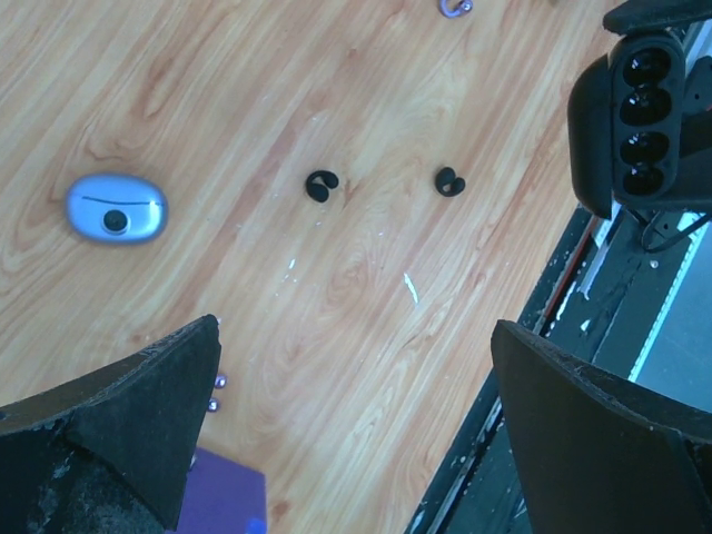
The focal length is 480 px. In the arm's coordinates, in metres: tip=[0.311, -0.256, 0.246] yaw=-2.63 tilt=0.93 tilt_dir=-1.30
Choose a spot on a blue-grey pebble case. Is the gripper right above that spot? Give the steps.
Blue-grey pebble case: at (116, 207)
Spot straight below the gripper: (262, 292)
Offset right in the image ≈ -0.098 m
Offset up in the image ≈ 0.058 m
Image right, in the arm's axes = (cos(yaw), sin(yaw)) = (cos(-2.63), sin(-2.63)) = (-0.872, -0.490)
Image up, in the arm's axes = (-sin(yaw), cos(yaw)) = (0.490, -0.872)
Move = offset right · image right + offset up · image up = -0.098 · (-0.872, -0.490) + 0.058 · (0.490, -0.872) = (0.114, -0.003) m
Goal = tip + move = (0.311, -0.256) + (0.114, -0.003) = (0.425, -0.259) m
Length of the move = √(0.114² + (-0.003)²) = 0.114 m
Lined up (within 0.02 m)? 0.114 ≥ 0.02, so no
